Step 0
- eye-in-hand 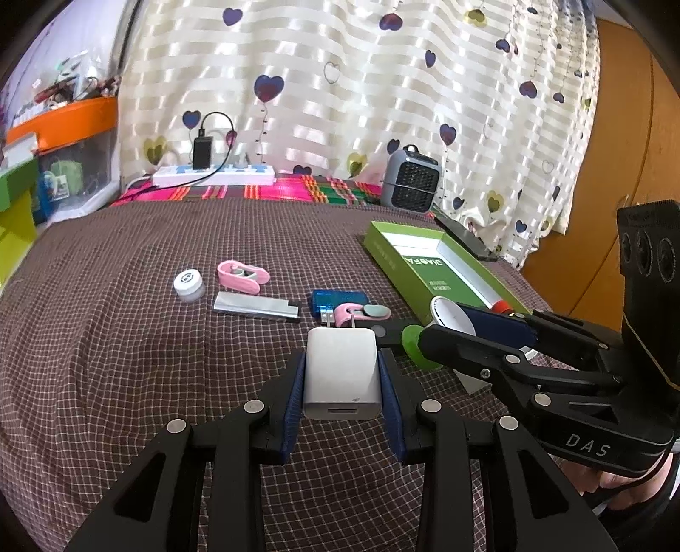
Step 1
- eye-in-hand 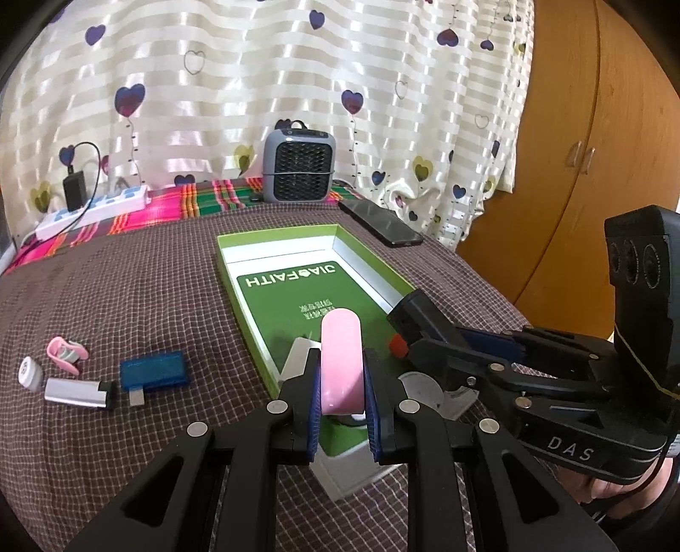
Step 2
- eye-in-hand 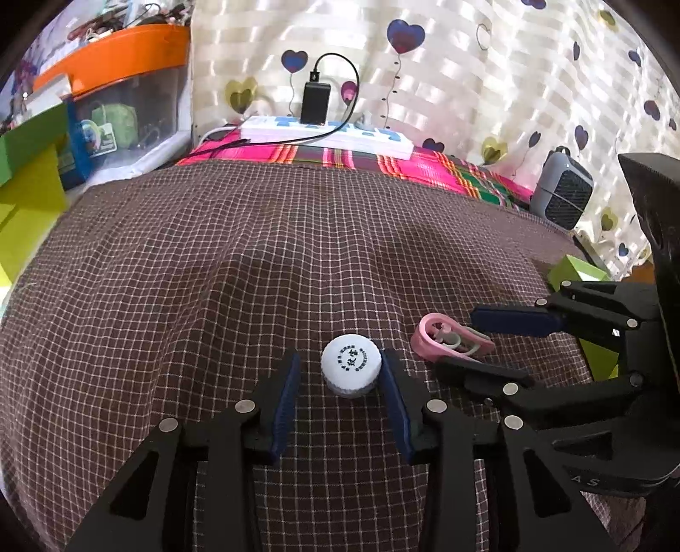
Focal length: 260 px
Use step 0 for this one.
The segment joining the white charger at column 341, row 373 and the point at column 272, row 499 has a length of 9.4cm.
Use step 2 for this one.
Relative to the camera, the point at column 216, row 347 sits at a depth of 11.8cm.
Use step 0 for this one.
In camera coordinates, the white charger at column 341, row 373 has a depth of 10.4cm.
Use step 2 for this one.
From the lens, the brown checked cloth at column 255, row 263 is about 15.9cm away.
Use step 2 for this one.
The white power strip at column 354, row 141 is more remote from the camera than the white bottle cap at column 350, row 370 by 21.9cm.
